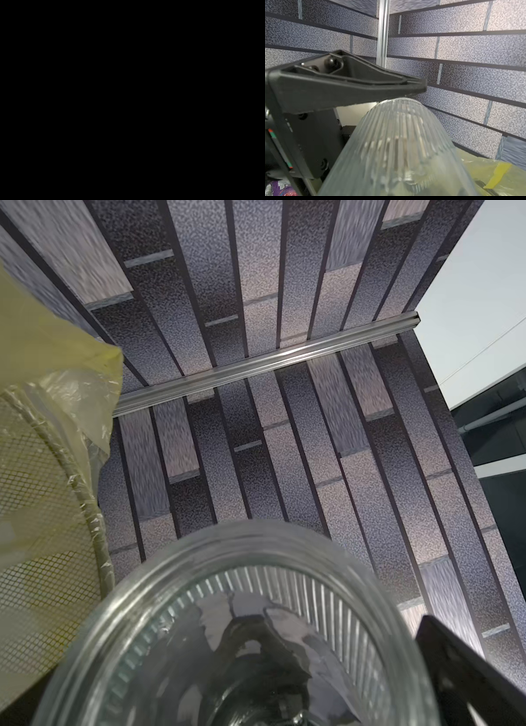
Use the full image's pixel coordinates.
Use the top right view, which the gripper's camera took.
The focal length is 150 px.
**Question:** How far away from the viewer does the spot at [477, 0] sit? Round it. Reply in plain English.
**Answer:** The spot at [477, 0] sits about 47 centimeters away.

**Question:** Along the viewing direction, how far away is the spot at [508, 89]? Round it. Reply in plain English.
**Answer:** I'd estimate 42 centimeters.

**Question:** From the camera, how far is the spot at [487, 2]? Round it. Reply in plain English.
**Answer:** Roughly 45 centimeters from the viewpoint.

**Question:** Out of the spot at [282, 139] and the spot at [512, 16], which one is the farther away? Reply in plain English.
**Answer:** That's the spot at [512, 16].

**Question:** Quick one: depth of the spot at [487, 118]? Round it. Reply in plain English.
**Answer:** Its depth is about 46 centimeters.

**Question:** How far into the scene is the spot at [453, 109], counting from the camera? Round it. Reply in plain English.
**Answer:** 54 centimeters.

